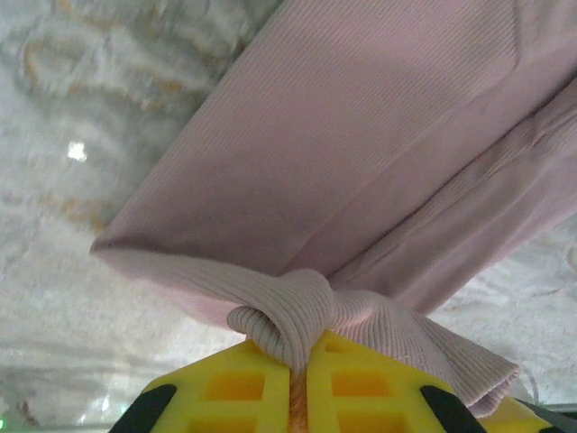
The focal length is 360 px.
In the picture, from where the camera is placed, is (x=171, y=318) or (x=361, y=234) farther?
(x=171, y=318)

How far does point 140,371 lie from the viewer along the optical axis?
0.240 meters

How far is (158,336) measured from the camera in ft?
0.720

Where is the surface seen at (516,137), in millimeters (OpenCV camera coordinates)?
(105, -37, 164)

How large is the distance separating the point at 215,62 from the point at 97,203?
81 mm

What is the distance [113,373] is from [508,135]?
275 millimetres

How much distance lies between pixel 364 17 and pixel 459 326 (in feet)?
0.804

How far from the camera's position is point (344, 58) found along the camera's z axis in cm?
12.9

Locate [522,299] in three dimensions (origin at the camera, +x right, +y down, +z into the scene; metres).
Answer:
(0.178, 0.064, 0.271)

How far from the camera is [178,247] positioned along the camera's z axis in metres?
0.161

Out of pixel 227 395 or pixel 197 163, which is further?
pixel 197 163

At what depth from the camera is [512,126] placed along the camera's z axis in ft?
0.539

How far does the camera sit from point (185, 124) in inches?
5.44

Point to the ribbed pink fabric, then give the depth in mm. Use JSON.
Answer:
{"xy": [361, 163], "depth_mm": 159}

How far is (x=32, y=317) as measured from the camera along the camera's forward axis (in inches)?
7.47

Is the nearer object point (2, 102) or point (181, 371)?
point (181, 371)

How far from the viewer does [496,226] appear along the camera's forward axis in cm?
19.4

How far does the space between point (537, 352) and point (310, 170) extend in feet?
1.082
